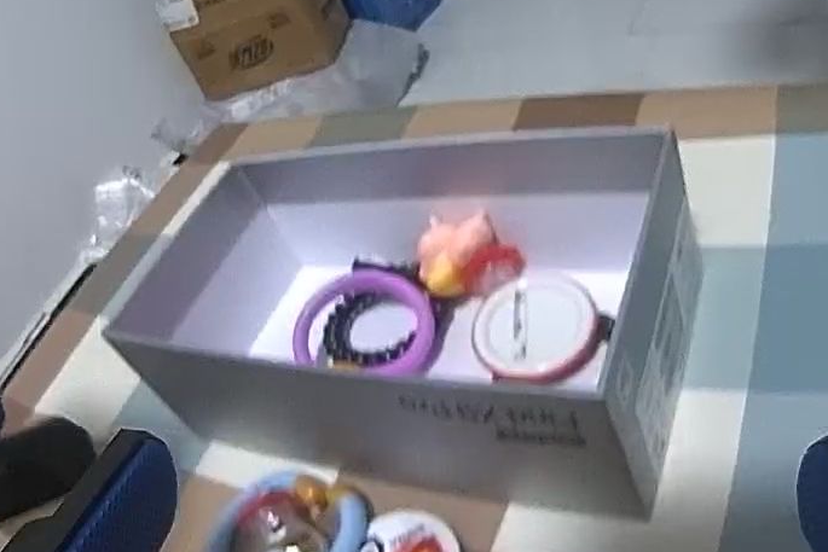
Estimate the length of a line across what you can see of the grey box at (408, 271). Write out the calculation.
Actual span: about 11.3 cm
Opposite edges: (379, 475), (427, 139)
Apparent span = sqrt((427 - 379)^2 + (475 - 139)^2) = 339 px
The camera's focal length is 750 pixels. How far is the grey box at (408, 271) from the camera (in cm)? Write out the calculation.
Distance from the camera = focal length * actual span / apparent span = 750 * 11.3 / 339 = 25.0 cm
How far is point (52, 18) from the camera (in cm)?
102.6
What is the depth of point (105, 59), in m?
1.13
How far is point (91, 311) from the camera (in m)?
0.36
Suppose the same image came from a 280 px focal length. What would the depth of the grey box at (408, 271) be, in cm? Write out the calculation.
Distance from the camera = focal length * actual span / apparent span = 280 * 11.3 / 339 = 9.3 cm
